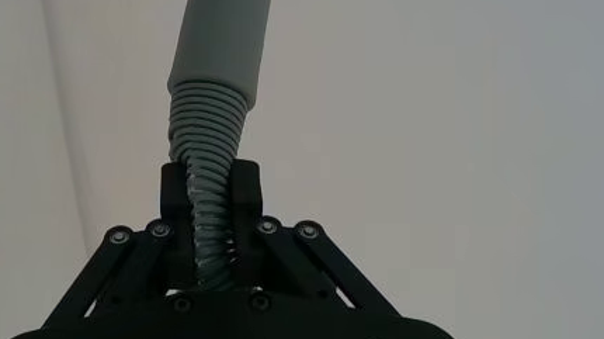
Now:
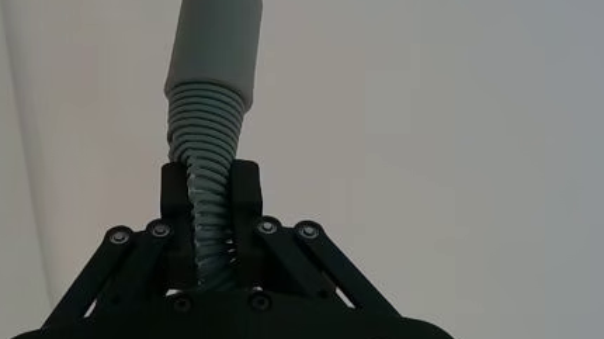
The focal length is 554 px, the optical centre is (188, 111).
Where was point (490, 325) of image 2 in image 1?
[540, 333]
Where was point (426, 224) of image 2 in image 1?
[469, 231]
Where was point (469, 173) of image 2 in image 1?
[511, 180]
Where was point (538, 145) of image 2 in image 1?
[579, 150]
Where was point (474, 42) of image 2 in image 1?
[509, 51]
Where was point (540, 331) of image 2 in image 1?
[592, 338]
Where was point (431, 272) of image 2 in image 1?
[477, 279]
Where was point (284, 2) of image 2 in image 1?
[320, 17]
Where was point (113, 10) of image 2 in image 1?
[153, 30]
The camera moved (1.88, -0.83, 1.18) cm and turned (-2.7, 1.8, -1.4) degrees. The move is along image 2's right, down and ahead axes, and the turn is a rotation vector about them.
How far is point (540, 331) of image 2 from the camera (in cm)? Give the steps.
Match in image 1: (592, 338)
Lens distortion: small
Corrected for the turn = (592, 338) rotated by (2.7, -1.8, 1.4) degrees = (554, 313)
Shift in y = 313 - 331 = -18 px
Pixels from centre = 313 - 111 = 202 px
Depth = (focal length * move down - pixels from centre * move ahead) / shift = (554 * (-0.83) - 202 * 1.18) / (-18) = (-459.82 - 238.36) / (-18) = -698.18 / (-18) = 38.8 cm
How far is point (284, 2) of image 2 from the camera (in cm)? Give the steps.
Match in image 1: (320, 17)
Lens distortion: small
Corrected for the turn = (320, 17) rotated by (2.7, -1.8, 1.4) degrees = (305, -6)
Shift in x = 305 - 284 = 21 px
Pixels from centre = 305 - 188 = 117 px
Depth = (focal length * move right - pixels from centre * move ahead) / shift = (554 * 1.88 - 117 * 1.18) / 21 = (1041.52 - 138.06) / 21 = 903.46 / 21 = 43.0 cm
